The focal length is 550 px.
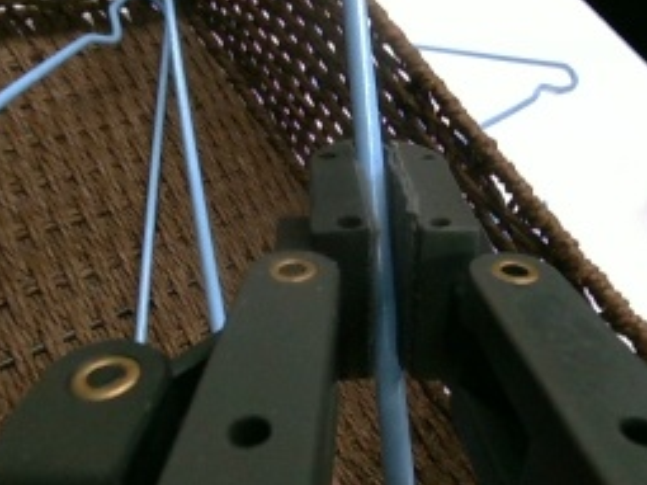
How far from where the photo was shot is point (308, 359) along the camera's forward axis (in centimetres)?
6.3

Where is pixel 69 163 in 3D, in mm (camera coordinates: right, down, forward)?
(-126, -39, 277)

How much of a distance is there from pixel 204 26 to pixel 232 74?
0.137ft

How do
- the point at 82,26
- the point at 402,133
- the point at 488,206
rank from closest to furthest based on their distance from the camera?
the point at 488,206
the point at 402,133
the point at 82,26

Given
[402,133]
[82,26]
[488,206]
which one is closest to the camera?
[488,206]

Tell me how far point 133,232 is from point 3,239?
0.054 meters

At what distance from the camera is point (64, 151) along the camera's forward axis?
11.03 inches

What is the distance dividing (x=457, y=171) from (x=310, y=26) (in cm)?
11.1

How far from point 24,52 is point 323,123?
168mm

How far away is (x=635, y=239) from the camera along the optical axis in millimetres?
433

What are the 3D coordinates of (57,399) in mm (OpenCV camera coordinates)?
(-29, 17, 60)

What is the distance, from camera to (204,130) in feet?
1.052

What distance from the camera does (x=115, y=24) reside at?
1.007 ft

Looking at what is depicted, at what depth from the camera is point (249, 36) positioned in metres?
0.321

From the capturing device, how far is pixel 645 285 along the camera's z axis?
408mm

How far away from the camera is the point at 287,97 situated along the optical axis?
31.1 centimetres

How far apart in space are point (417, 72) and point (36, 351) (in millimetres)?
194

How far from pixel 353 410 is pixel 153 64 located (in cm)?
23.1

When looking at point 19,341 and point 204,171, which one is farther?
point 204,171

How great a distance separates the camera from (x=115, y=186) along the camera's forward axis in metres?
0.280

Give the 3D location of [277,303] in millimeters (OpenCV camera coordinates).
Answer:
(-6, 8, 73)

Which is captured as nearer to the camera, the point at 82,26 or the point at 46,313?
the point at 46,313

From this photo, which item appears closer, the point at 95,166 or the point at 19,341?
the point at 19,341
